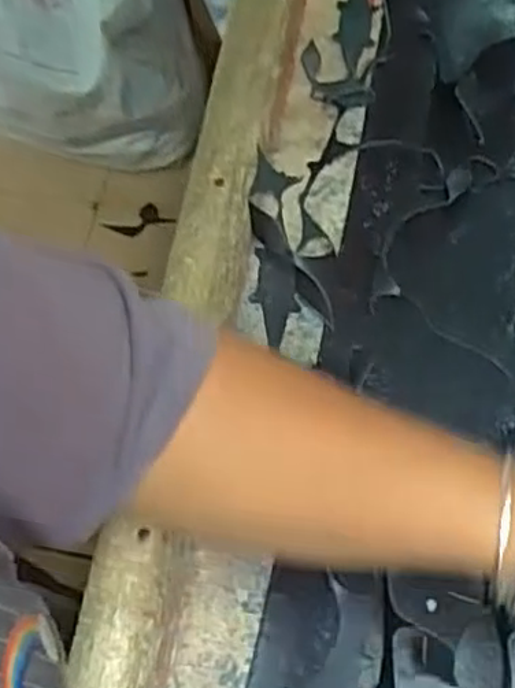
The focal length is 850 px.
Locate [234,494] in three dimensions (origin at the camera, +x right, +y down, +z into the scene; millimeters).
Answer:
(-9, 64, 353)

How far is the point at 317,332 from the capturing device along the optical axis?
531 mm

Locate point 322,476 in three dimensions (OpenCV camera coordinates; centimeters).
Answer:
(2.7, 5.5, 34.6)

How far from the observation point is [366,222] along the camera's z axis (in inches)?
22.20

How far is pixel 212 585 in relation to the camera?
0.46m

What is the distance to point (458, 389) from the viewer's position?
0.52 m

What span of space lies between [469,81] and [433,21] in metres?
0.08

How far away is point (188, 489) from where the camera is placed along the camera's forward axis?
35.7 centimetres

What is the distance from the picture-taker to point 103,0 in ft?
4.77

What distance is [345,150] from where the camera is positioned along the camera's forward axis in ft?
1.93

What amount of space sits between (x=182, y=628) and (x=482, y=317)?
0.27 metres

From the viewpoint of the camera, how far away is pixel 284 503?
35.1 centimetres

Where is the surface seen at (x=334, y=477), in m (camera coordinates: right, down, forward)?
(0.032, 0.056, 0.346)

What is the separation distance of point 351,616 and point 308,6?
1.428 feet

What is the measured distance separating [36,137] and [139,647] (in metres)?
1.41

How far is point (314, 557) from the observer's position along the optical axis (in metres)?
0.37
